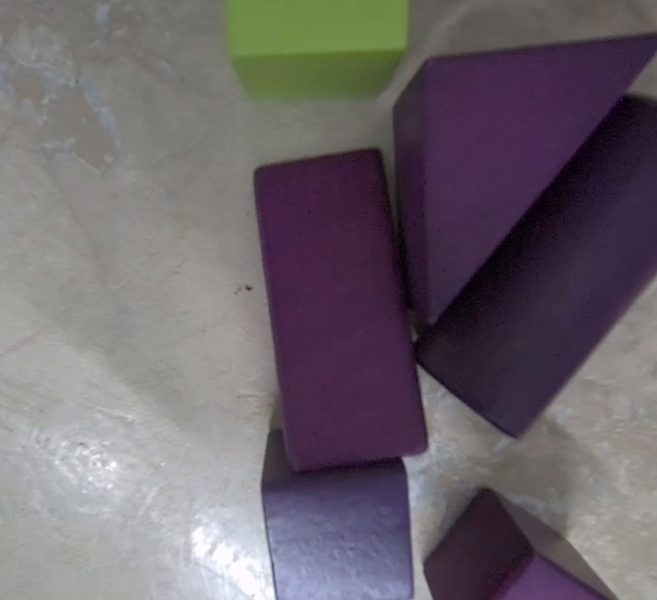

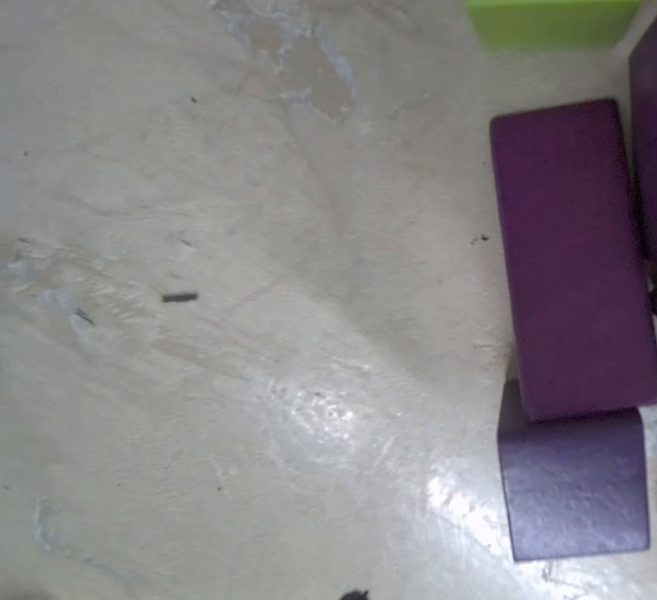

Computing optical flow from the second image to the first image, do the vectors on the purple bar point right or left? Left
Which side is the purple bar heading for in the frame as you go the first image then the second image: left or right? Right
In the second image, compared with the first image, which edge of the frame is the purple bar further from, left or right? Left
